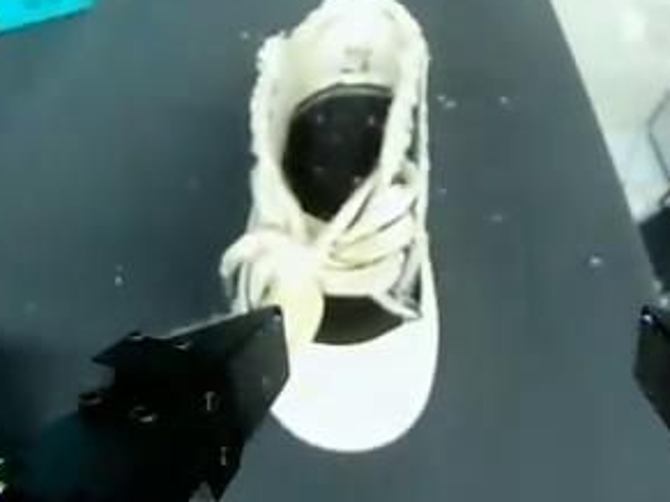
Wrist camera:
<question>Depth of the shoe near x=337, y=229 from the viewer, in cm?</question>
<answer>About 19.1 cm.</answer>
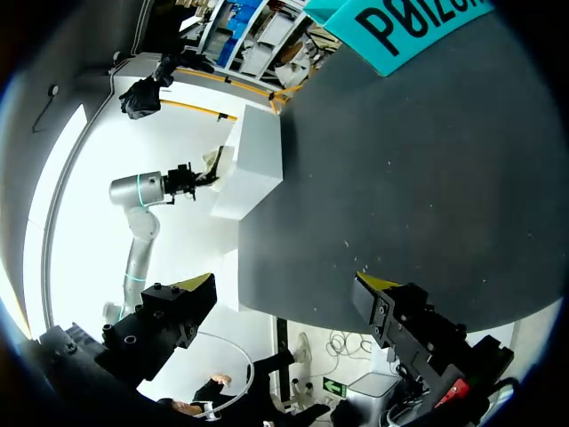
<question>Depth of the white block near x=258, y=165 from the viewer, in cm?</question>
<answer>About 50.9 cm.</answer>
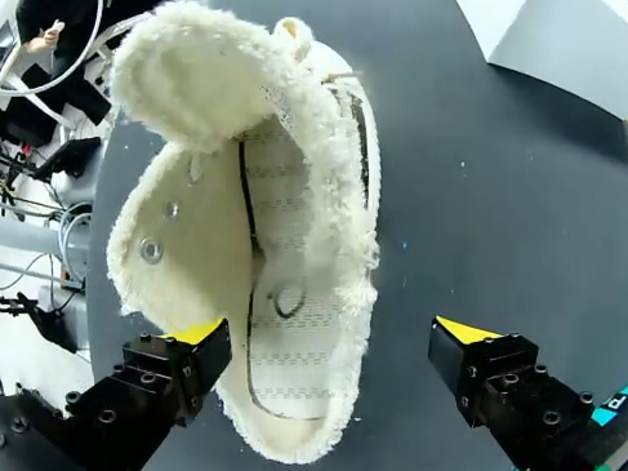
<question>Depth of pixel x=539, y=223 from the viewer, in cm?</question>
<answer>About 16.5 cm.</answer>
